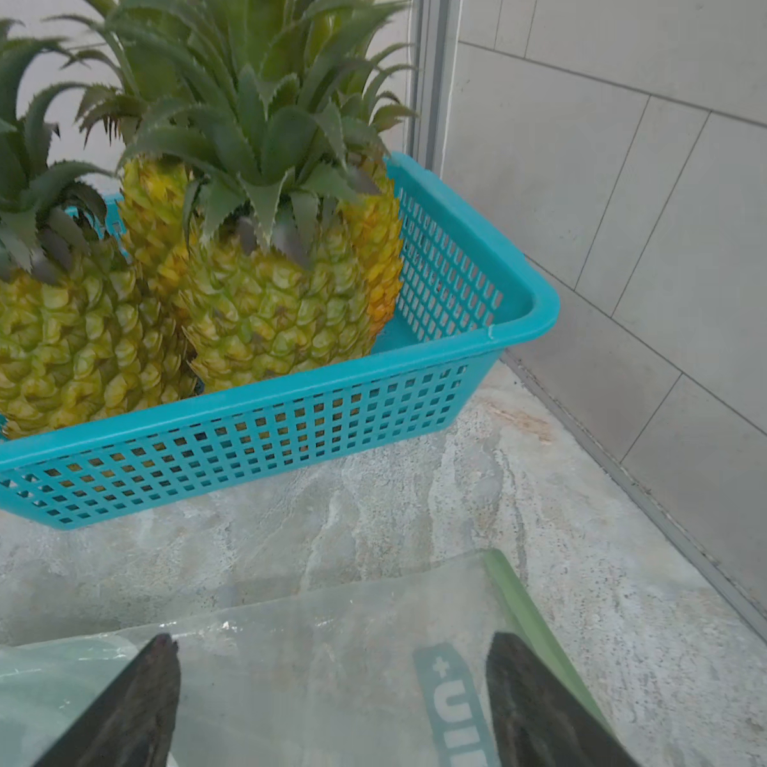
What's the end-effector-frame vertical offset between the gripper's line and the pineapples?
Up 0.020 m.
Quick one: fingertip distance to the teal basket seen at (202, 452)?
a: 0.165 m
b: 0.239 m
a: 0.165 m
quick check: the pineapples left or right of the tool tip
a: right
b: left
b: left
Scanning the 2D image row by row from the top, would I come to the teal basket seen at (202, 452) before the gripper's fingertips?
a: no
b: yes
b: yes
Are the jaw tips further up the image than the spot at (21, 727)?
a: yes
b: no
a: yes
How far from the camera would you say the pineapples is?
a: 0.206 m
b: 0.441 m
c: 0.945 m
a: 0.206 m
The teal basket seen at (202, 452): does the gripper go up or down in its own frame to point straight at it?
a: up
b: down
b: down
